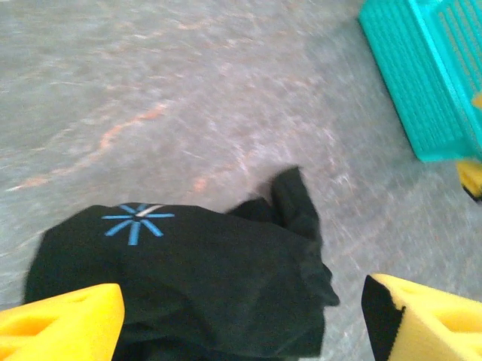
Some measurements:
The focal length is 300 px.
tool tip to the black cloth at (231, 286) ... 14.8 centimeters
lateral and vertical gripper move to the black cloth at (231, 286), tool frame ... left 0.7 centimeters; down 10.5 centimeters
